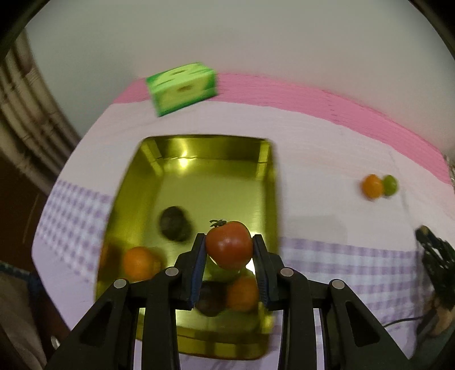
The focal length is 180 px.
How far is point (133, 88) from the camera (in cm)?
38.9
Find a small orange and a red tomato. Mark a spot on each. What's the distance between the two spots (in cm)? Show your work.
Small orange: at (372, 184), depth ≈ 19.4 cm
Red tomato: at (228, 242), depth ≈ 10.3 cm
Offset across the image ≈ 21.5 cm
Depth offset = 19.4 − 10.3 = 9.1 cm
Straight-line distance = √(offset across the image² + depth offset²) = √(21.5² + 9.1²) = 23.3 cm
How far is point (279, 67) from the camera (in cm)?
34.1
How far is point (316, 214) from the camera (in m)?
0.20
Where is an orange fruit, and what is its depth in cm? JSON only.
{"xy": [242, 294], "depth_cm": 13.3}
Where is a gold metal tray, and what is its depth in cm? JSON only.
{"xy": [212, 176], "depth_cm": 22.9}
